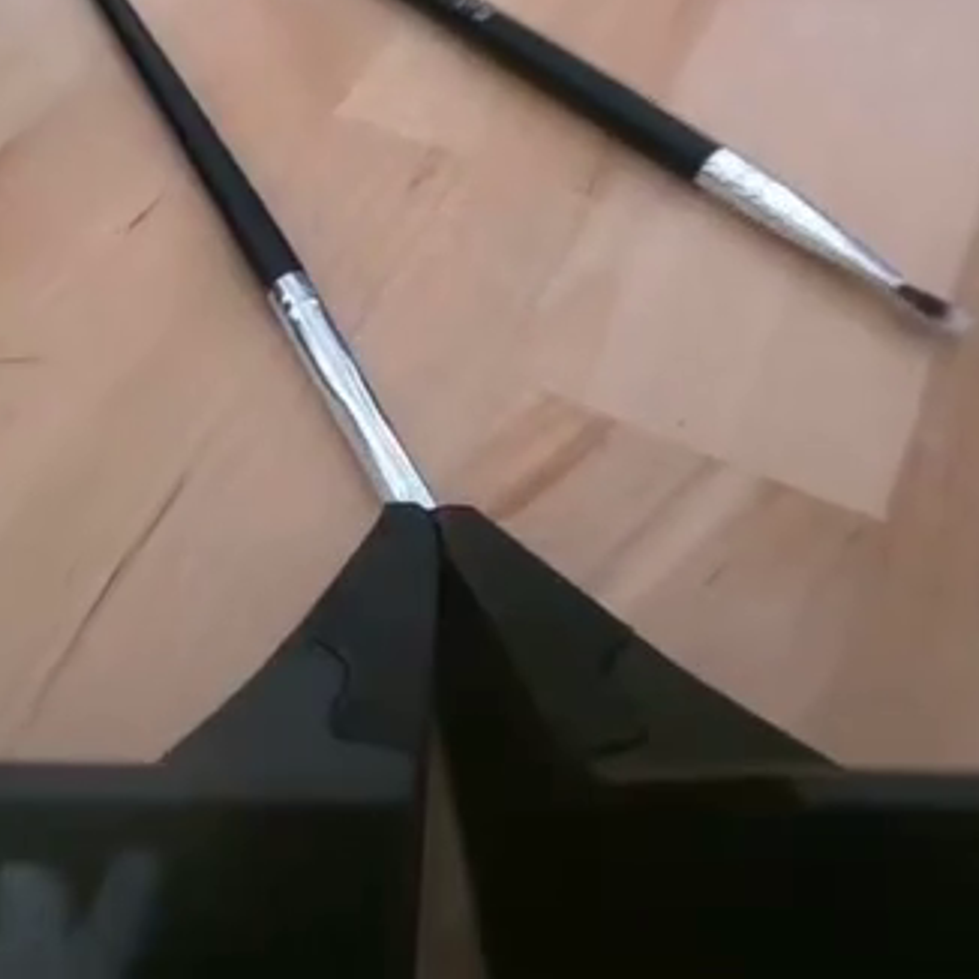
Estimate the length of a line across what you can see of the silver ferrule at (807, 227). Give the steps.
Actual span ≈ 2.8 cm
Edges: (705, 162), (900, 287)
Span in pixels = √((900 - 705)² + (287 - 162)²) = 232 px
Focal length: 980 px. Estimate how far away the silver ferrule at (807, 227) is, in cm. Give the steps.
Distance from the camera = focal length × actual span / span in pixels = 980 × 2.8 / 232 = 11.8 cm
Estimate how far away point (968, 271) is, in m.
0.117
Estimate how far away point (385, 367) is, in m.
0.120
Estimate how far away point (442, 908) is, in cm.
8.9
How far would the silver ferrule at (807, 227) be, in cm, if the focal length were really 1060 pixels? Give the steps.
Distance from the camera = focal length × actual span / span in pixels = 1060 × 2.8 / 232 = 12.8 cm
